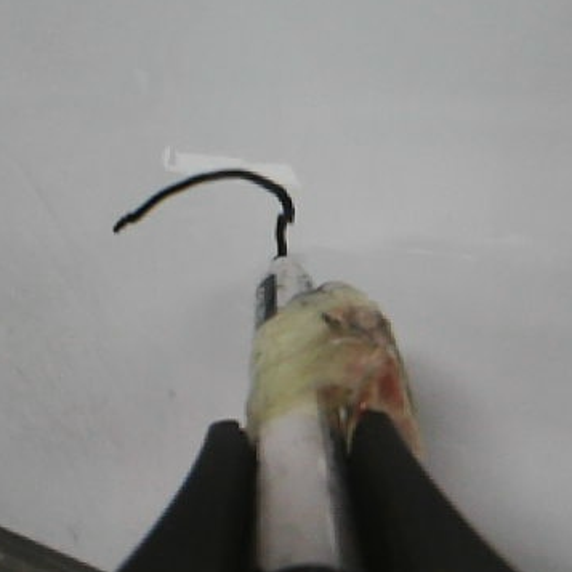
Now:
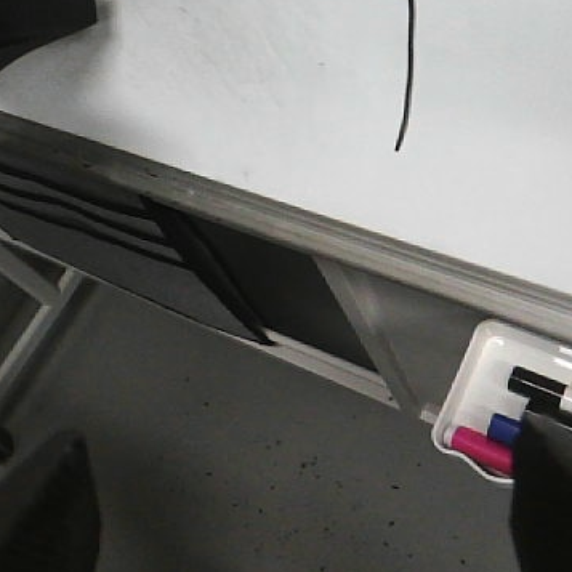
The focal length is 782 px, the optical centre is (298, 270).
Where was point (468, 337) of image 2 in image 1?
out of view
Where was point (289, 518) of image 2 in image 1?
out of view
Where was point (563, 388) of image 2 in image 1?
out of view
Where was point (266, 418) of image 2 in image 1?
out of view
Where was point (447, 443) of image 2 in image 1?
out of view
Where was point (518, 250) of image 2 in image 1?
out of view
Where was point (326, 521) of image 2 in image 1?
out of view
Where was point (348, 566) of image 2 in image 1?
out of view
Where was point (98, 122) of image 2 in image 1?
out of view
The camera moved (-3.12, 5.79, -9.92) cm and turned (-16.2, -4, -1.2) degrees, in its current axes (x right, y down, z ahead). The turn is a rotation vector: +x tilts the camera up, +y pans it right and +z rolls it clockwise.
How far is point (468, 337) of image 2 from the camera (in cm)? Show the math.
Match in image 1: out of view, so can't triangulate
Depth ≈ 52.0 cm
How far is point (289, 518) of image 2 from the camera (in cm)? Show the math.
Match in image 1: out of view, so can't triangulate
Depth ≈ 118.7 cm
